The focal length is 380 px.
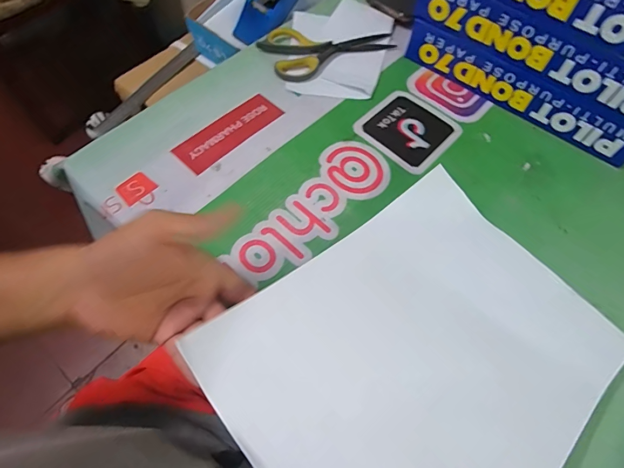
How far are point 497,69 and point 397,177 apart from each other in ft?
0.571

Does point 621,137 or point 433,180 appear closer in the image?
point 433,180

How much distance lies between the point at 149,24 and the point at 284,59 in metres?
0.945

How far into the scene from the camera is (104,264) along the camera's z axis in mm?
252

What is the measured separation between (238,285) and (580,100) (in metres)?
0.387

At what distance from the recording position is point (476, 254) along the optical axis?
0.332m

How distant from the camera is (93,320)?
0.264 metres

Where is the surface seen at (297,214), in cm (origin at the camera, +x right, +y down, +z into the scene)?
(-1.4, -1.9, 37.4)

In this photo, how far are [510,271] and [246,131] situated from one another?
0.293m

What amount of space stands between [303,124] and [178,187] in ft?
0.501

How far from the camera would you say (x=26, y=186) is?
1339 mm

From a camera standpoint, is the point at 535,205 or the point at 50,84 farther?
the point at 50,84

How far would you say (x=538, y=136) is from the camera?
0.433 meters

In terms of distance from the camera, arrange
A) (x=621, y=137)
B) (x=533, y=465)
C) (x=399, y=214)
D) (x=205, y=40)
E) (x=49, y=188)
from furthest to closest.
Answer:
(x=49, y=188) → (x=205, y=40) → (x=621, y=137) → (x=399, y=214) → (x=533, y=465)

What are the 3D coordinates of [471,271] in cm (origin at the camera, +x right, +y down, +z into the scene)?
(13.6, 3.2, 32.7)

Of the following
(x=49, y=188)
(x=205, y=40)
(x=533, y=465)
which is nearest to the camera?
(x=533, y=465)

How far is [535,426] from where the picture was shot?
260 mm

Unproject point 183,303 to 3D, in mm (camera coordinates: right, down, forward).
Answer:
(-98, 53, 294)

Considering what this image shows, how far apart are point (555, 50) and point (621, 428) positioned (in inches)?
13.44

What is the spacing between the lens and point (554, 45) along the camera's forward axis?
0.375 metres

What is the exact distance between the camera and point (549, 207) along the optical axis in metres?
0.390

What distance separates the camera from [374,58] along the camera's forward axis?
483 millimetres

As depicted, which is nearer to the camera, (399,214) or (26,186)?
(399,214)
